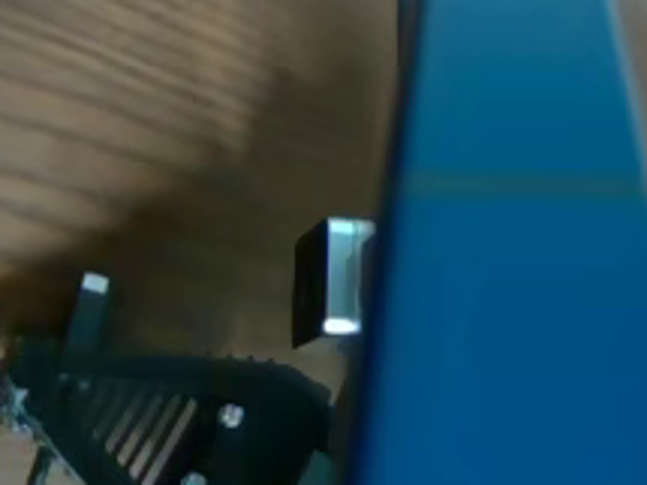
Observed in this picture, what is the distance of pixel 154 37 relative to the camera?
33.1cm

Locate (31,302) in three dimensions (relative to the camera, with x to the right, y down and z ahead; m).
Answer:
(-0.088, 0.018, 0.320)

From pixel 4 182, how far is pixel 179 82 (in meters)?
0.070

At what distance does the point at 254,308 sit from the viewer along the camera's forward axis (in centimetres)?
40.4

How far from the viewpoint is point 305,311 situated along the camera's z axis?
35.2 centimetres

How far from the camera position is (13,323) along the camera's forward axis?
31.6 cm

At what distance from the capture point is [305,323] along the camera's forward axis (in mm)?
349

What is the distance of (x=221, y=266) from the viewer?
0.384 meters

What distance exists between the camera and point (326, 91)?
0.408 meters

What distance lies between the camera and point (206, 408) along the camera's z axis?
0.290 meters

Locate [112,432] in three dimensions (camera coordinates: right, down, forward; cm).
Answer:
(-5.8, 5.3, 29.0)

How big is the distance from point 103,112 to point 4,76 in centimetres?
3.7

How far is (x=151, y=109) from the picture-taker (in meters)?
0.338

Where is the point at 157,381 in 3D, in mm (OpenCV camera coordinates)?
(-45, 39, 290)
